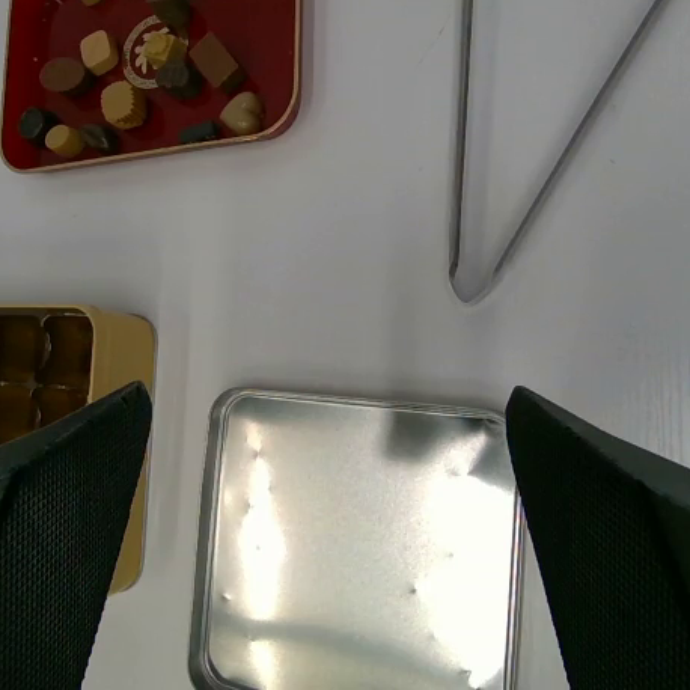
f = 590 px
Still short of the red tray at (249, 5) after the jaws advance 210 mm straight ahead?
Yes
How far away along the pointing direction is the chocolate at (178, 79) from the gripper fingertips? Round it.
29 cm
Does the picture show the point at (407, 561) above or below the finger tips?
Below
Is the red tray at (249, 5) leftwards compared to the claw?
Yes
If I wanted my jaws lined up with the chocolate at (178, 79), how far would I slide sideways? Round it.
Left: 10 cm
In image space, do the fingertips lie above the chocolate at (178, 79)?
No
